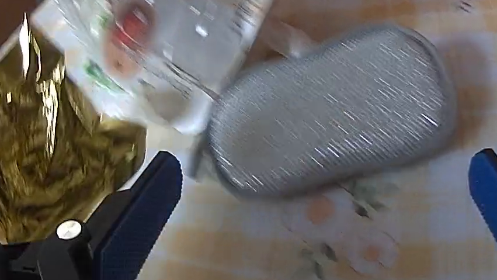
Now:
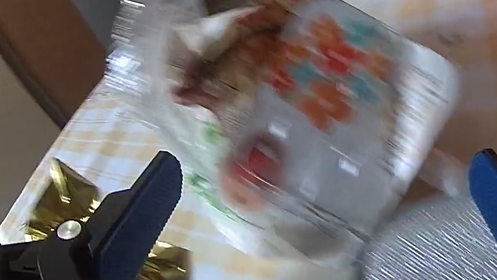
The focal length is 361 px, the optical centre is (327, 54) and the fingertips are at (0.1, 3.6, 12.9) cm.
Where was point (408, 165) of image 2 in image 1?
[252, 25]
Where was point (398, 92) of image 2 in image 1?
out of view
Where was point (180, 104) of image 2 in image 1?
out of view
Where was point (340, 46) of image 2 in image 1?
out of view
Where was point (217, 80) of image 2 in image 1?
out of view
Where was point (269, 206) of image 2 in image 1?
[140, 70]
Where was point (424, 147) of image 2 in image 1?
[265, 6]
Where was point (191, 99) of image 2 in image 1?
out of view
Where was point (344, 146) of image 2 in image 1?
[200, 9]
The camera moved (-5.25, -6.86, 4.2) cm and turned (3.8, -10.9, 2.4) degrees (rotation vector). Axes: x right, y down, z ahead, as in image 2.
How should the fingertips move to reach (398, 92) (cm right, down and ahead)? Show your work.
In image 1: out of view, so can't triangulate
Depth by eye: about 21.1 cm
Right of the camera = (x - centre x) * depth / focal length = (398 - 327) * 21.1 / 361 = 4.1 cm
Down from the camera = (y - centre y) * depth / focal length = (92 - 54) * 21.1 / 361 = 2.2 cm
Offset = (right, down, depth) - fingertips = (4.1, 2.2, 21.1) - (0.1, 3.6, 12.9) = (4.0, -1.4, 8.2) cm
Between the fingers? no
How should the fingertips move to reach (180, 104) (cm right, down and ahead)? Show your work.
In image 1: out of view, so can't triangulate
Depth by eye: about 22.1 cm
Right of the camera: about -9.6 cm
Down from the camera: about 3.2 cm
Offset = (right, down, depth) - fingertips = (-9.6, 3.2, 22.1) - (0.1, 3.6, 12.9) = (-9.7, -0.4, 9.2) cm
Between the fingers? no
